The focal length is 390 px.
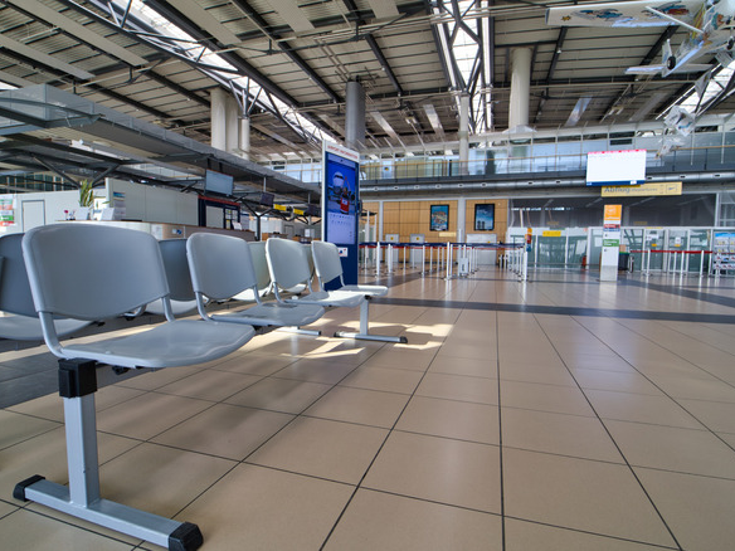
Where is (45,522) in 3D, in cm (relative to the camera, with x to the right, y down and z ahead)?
(-87, 67, 103)

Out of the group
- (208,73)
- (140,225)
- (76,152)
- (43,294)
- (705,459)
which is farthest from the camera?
(208,73)

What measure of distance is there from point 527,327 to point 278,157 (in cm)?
2092

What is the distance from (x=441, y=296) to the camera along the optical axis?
632 centimetres

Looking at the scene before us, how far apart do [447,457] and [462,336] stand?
2.10 metres

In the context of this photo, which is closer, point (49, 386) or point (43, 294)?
point (43, 294)

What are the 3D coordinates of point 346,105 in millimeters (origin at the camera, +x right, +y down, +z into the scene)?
(-665, -5457, 12334)

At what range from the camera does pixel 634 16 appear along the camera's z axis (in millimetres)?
6708

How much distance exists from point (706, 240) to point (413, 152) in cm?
1292

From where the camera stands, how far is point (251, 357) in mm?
2719

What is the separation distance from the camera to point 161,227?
555cm

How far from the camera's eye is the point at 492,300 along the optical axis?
6.00 meters

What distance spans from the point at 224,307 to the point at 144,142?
4049 mm

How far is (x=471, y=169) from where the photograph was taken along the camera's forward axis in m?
17.1

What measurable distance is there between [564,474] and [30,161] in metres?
9.12

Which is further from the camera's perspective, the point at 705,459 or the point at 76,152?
the point at 76,152

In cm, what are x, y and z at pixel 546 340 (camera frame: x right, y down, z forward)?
(154, 56, 331)

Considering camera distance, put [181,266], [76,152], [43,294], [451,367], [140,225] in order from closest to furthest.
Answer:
[43,294]
[181,266]
[451,367]
[140,225]
[76,152]

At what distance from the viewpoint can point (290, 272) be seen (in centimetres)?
275

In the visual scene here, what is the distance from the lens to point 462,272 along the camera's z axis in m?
11.4

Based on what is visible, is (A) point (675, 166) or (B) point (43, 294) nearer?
(B) point (43, 294)

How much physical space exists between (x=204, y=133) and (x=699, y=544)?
2056 centimetres

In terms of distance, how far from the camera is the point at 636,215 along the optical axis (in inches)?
925
